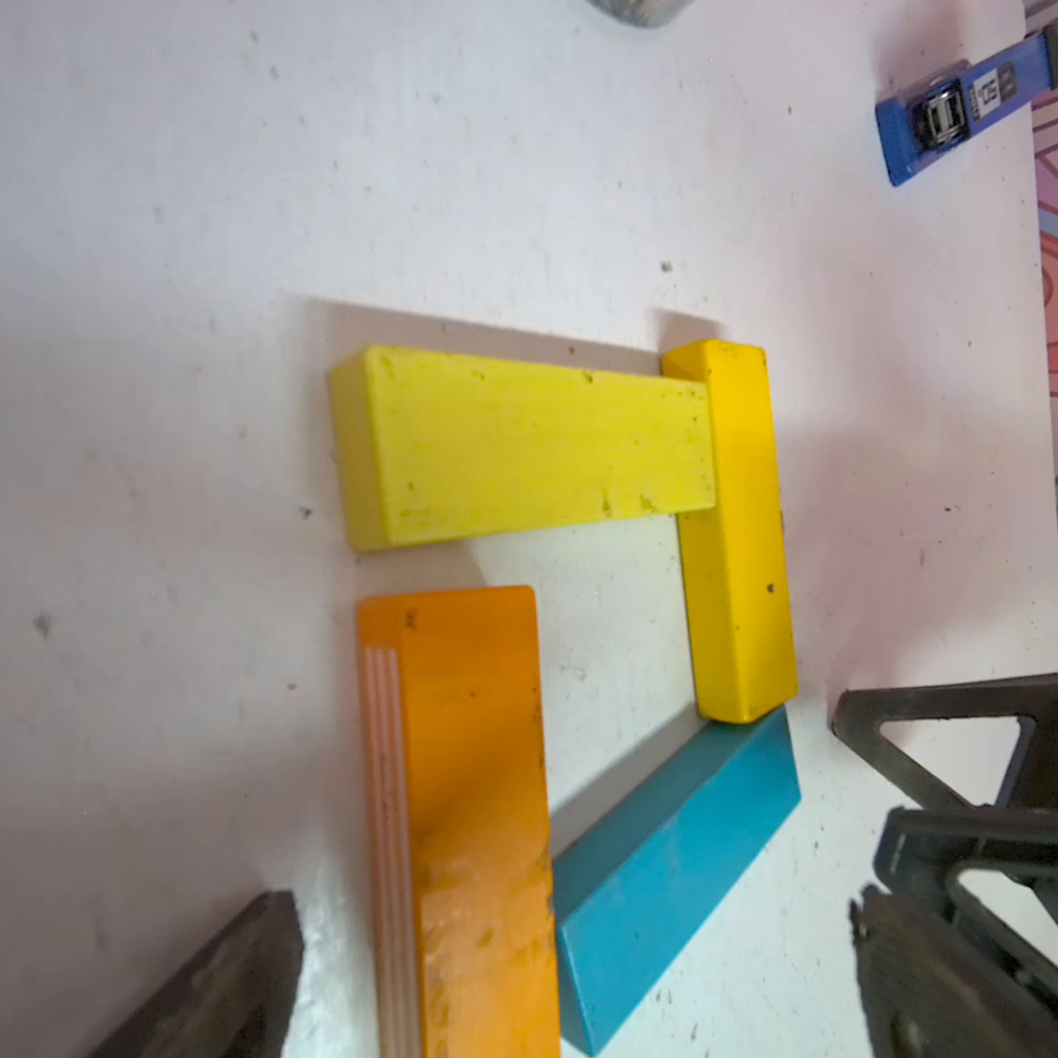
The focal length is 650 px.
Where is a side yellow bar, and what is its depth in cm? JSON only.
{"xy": [732, 538], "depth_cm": 16.1}
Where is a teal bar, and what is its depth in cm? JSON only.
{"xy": [673, 869], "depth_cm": 14.1}
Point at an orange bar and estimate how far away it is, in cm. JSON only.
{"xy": [474, 848], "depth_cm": 10.7}
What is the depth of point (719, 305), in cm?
18.2
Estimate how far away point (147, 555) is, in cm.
8.6
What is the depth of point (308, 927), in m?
0.099
